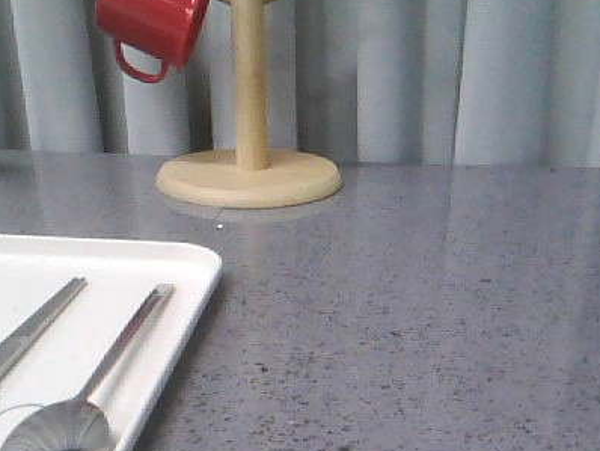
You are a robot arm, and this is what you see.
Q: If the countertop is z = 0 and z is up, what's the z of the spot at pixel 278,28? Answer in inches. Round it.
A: 5
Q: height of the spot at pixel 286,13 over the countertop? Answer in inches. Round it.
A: 5
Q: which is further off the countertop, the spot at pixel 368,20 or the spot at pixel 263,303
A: spot at pixel 368,20
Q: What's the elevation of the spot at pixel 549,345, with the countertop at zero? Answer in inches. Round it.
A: 0
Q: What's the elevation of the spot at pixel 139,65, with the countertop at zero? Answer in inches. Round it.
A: 3
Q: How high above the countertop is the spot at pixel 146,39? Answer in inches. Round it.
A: 4
